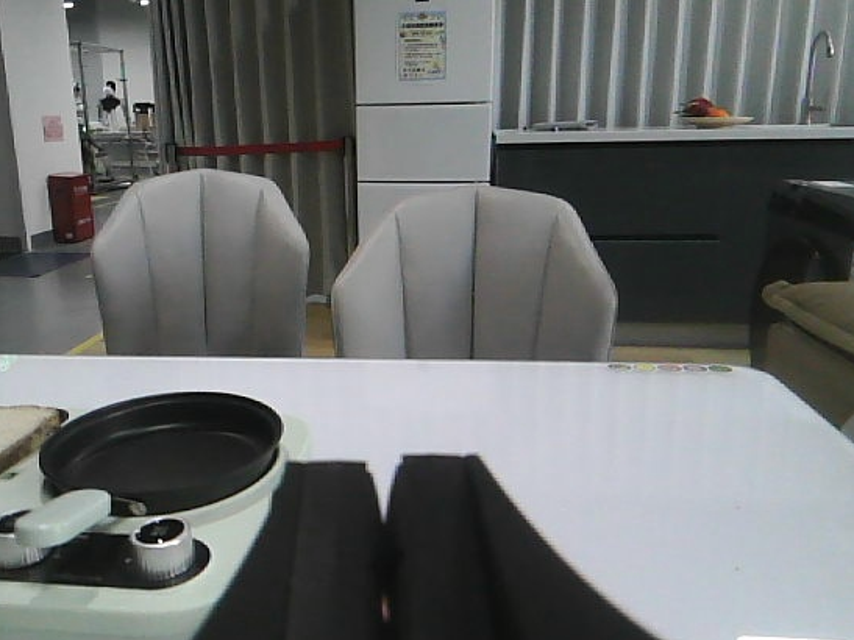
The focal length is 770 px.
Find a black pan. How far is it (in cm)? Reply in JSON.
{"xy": [167, 451], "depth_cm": 56.8}
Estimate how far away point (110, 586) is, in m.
0.41
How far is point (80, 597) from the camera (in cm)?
39.9
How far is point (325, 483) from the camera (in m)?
0.11
